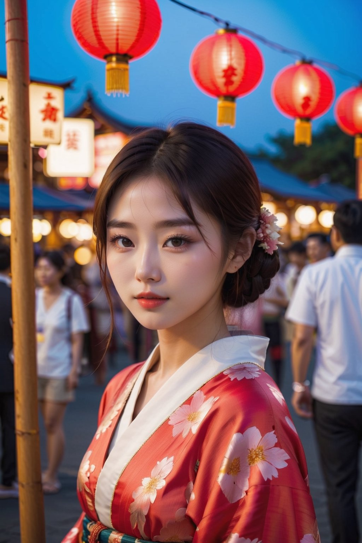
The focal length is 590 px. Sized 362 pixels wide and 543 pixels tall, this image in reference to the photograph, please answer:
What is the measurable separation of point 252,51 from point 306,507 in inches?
178

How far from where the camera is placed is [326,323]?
3650mm

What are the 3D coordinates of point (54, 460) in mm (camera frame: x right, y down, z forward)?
(-1056, 1586, 4902)

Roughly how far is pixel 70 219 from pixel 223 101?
16596 millimetres

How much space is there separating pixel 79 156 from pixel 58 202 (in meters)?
8.25

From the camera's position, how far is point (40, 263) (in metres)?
5.23

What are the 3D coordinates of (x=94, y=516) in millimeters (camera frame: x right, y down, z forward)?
(-248, 702, 1678)

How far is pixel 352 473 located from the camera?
346 cm

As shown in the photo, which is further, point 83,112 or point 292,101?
point 83,112

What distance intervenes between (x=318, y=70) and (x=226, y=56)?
1446 millimetres

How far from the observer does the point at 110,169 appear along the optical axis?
1.60 metres

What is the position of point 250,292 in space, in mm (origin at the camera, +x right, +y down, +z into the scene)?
(205, 61, 1733)

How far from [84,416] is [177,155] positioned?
5934 millimetres

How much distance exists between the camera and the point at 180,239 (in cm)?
147

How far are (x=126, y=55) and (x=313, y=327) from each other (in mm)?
2194

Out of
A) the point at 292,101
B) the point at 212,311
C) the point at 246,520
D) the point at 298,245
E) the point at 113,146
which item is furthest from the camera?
the point at 113,146

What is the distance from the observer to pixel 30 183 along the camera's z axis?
2010mm

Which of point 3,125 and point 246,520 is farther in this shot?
point 3,125

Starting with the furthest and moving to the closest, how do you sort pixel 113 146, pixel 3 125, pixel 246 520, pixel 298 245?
pixel 113 146, pixel 298 245, pixel 3 125, pixel 246 520

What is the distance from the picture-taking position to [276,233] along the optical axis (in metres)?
1.69

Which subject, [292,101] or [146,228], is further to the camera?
[292,101]

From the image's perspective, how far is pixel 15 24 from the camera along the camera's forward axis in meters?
1.97

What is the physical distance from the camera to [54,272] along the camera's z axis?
5.18 meters
